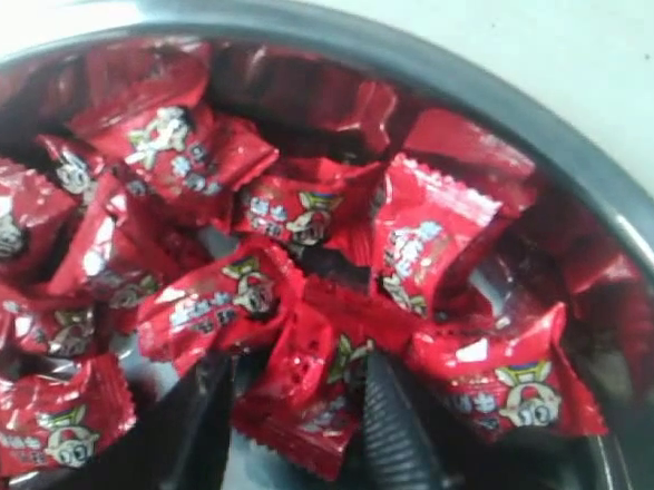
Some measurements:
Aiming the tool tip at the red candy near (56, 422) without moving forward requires 57 millimetres to the left and 12 millimetres down.
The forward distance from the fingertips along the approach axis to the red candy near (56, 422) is 5 millimetres.
